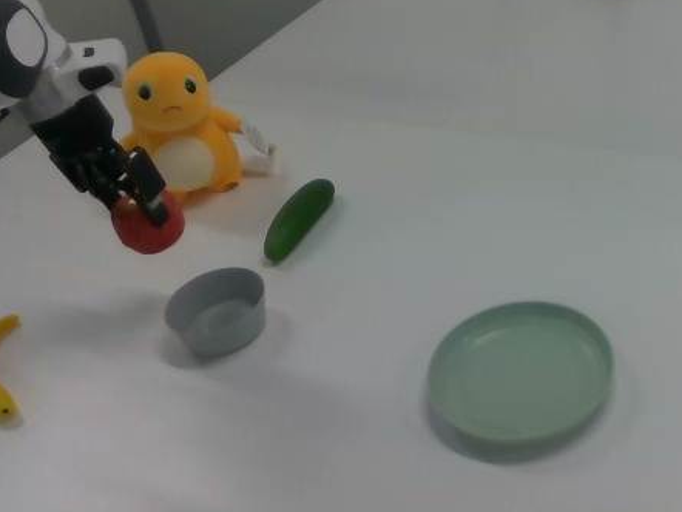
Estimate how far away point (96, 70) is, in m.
0.97
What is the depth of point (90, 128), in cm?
100.0
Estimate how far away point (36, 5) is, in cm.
93.9
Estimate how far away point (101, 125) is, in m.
1.01
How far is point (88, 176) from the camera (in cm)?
106.0
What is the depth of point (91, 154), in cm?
103.0
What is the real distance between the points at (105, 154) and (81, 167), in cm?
4.7
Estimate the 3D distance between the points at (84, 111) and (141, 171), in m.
0.09
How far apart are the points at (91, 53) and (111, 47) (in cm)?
2.1
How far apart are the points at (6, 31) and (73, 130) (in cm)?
16.5
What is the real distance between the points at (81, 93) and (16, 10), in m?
0.12
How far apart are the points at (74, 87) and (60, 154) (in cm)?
8.6
